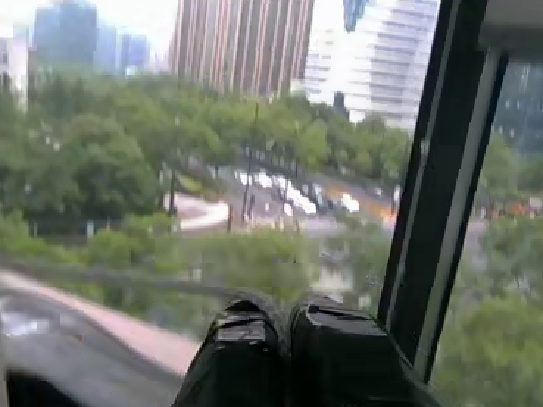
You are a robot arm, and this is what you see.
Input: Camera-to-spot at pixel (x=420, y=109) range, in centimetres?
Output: 78.1
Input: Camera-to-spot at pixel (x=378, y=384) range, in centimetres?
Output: 6.7
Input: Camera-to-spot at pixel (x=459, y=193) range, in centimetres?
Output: 76.8
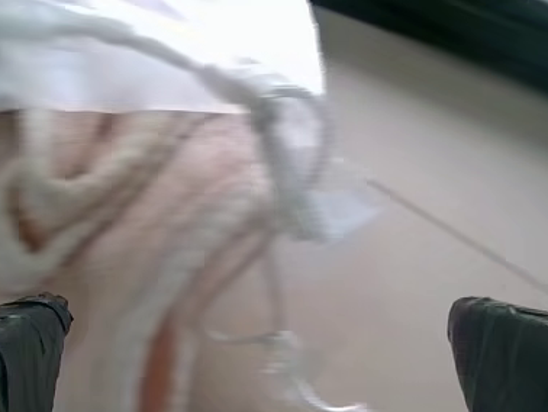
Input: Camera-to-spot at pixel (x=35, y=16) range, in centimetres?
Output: 12.7
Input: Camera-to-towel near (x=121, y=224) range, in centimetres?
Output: 13.2
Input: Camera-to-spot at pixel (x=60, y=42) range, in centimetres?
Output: 12.9
